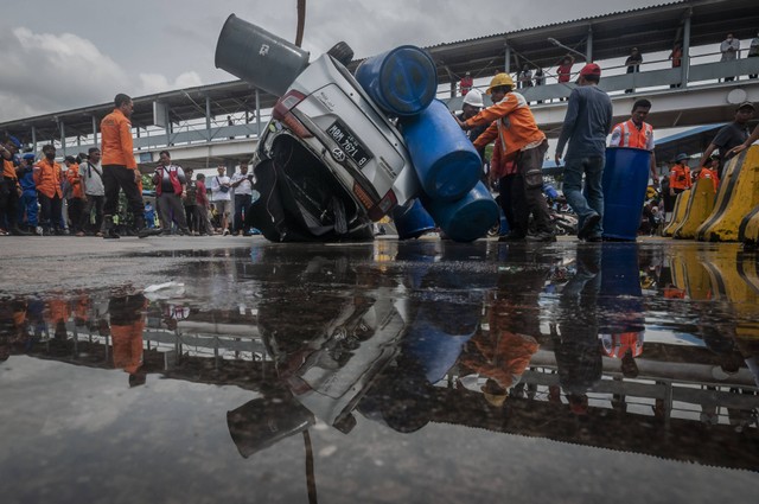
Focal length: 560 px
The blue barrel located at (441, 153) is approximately 0.5 m in width.
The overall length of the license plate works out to 0.4 m.
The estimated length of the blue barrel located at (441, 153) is 0.8 m.
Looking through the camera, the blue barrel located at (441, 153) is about 4.6 m away.
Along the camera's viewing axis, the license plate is 4.6 m out.
